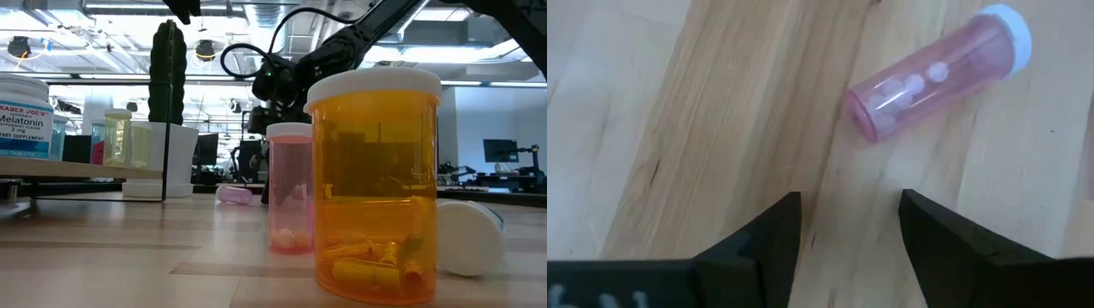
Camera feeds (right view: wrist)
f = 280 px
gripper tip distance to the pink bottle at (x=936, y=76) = 6cm
